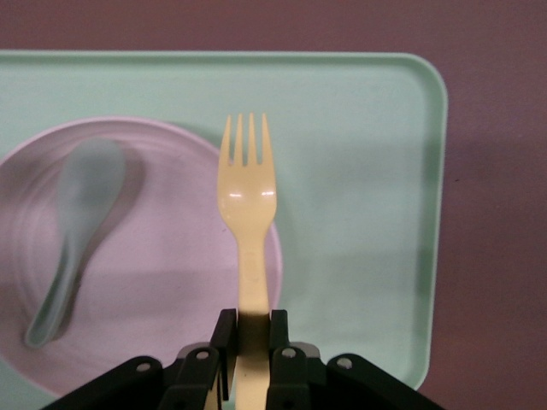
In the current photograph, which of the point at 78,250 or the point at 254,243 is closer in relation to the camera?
the point at 254,243

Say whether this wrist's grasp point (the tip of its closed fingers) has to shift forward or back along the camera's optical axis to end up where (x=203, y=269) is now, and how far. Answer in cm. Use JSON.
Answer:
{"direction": "forward", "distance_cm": 7.4}

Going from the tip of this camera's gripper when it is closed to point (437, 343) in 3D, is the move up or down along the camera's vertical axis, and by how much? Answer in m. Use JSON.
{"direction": "down", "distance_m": 0.056}

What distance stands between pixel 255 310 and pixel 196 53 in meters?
0.166

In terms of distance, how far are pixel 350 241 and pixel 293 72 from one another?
0.418 feet

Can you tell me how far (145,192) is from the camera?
0.224 metres

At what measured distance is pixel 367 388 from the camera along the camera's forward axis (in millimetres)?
96

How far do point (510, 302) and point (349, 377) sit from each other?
247 mm

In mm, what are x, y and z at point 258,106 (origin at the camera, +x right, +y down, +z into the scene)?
(-12, -68, 225)

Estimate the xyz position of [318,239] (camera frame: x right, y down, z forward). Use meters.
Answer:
(0.032, 0.025, 0.245)

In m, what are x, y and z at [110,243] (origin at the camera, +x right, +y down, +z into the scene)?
(-0.112, 0.025, 0.223)

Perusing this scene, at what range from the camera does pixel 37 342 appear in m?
0.222

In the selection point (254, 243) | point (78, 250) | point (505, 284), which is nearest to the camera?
point (254, 243)

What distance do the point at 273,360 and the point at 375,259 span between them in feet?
0.520

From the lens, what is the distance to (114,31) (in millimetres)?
211

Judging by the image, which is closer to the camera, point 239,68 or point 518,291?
point 239,68

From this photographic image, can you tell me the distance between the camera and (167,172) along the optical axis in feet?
0.733

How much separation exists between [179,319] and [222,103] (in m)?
0.158

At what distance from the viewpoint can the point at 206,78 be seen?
21.9 cm

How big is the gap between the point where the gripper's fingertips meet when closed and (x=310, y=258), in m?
0.093

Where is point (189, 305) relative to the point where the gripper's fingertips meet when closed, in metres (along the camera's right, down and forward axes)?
(-0.053, 0.013, 0.078)

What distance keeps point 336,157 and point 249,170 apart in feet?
0.311

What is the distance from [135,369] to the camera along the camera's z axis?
107mm

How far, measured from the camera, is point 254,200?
158 millimetres

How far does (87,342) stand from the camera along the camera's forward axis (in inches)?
9.18

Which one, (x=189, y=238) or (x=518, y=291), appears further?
(x=518, y=291)

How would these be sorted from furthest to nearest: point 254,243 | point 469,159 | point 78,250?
1. point 469,159
2. point 78,250
3. point 254,243
